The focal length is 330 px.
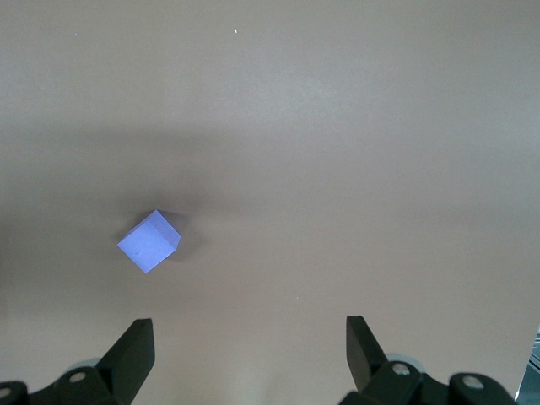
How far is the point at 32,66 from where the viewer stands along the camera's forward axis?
17.85 inches

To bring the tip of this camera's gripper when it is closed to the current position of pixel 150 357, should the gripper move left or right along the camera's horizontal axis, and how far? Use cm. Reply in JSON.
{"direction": "left", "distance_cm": 4.5}

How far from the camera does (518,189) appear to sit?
1.933ft

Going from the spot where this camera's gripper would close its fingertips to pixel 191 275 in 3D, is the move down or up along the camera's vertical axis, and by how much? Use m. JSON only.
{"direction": "down", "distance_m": 0.064}

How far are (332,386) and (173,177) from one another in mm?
520

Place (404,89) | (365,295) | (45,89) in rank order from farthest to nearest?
(365,295) > (404,89) > (45,89)

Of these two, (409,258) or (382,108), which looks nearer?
(382,108)

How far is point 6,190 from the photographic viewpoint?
1.612 feet

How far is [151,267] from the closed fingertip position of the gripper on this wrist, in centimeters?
36.6

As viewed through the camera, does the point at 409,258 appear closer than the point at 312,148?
No

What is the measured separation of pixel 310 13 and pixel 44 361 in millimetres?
731

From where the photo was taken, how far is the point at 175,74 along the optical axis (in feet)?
1.565

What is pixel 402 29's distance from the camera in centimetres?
49.5

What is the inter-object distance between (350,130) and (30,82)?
477mm

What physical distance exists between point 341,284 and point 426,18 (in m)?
0.459

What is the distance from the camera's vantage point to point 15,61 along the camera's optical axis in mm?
450

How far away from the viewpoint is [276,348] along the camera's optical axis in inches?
24.44

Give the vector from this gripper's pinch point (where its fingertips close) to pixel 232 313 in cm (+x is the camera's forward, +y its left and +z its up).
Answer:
(42.7, 6.1, -13.9)

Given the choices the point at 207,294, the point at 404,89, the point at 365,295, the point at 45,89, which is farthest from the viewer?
the point at 365,295

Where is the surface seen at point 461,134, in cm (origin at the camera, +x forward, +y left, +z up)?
(55.0, -32.1, 11.8)

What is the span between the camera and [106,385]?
10.8 centimetres

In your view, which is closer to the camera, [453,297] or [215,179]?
[215,179]

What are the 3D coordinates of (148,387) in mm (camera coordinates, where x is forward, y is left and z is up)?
(612, 235, -348)

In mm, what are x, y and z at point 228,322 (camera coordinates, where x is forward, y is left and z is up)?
(595, 80, -217)

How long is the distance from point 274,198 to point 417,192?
0.824 feet

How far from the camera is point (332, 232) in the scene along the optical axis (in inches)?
22.49

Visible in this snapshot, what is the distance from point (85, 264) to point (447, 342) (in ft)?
2.311
